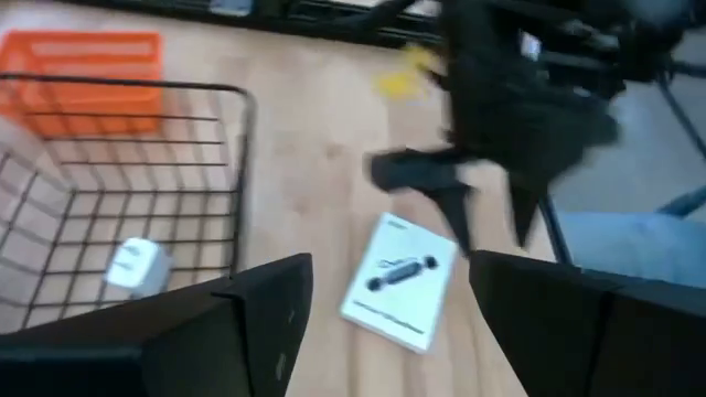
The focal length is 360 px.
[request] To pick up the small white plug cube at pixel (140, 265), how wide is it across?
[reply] ~50 millimeters
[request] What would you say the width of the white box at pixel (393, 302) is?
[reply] ~84 millimeters
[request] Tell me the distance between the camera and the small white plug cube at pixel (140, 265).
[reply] ~282 millimeters
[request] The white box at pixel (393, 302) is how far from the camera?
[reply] ~328 millimeters
